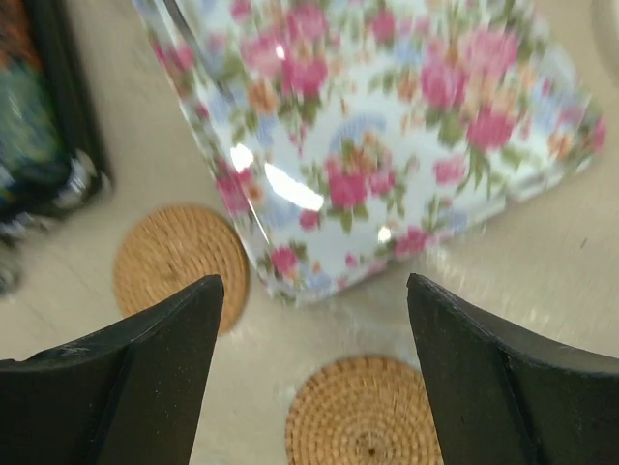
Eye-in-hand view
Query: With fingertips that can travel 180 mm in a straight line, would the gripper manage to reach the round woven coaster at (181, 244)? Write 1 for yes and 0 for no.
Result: 1
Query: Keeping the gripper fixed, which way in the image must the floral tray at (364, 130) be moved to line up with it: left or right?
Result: left
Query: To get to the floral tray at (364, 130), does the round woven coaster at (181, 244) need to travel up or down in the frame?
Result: up
